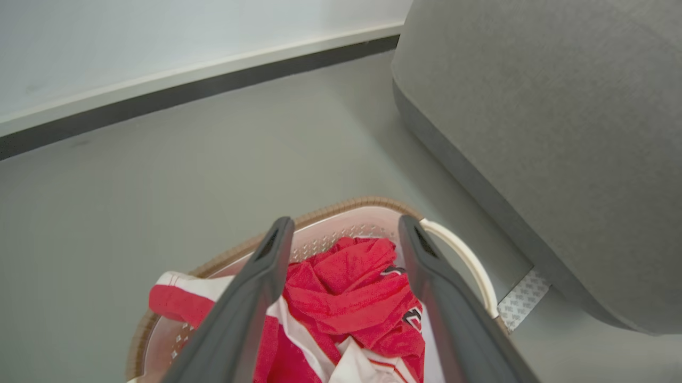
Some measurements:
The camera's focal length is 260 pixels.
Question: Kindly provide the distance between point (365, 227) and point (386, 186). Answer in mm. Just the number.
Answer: 192

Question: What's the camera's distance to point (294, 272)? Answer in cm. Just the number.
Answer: 26.4

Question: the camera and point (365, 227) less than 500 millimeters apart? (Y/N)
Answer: Y

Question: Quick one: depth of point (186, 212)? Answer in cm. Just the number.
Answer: 41.7

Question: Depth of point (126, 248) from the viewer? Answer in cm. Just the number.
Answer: 37.7

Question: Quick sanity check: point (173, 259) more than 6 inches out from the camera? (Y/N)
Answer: Y

